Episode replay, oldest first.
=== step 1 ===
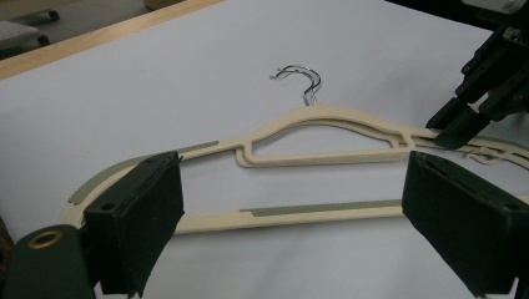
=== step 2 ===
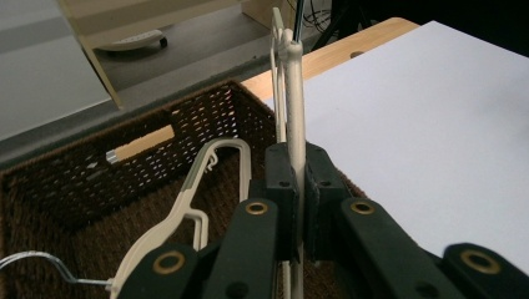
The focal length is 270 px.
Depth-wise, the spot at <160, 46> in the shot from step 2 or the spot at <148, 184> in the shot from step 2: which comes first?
Should be the spot at <148, 184> in the shot from step 2.
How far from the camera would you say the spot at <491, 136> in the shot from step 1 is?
The spot at <491, 136> in the shot from step 1 sits about 26.9 centimeters away.
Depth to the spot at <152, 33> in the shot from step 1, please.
About 39.6 centimeters from the camera.
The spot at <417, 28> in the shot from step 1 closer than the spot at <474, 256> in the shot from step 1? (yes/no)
no
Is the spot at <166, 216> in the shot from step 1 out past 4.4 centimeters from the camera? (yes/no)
yes
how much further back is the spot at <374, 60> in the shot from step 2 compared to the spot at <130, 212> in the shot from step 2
Depth difference is 22.8 centimeters.
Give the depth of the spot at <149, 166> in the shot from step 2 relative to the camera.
I'd estimate 34.4 centimeters.
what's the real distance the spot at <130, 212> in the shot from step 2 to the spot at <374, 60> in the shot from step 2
Around 53.9 centimeters, point to point.
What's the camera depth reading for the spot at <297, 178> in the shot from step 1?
Roughly 23.2 centimeters.
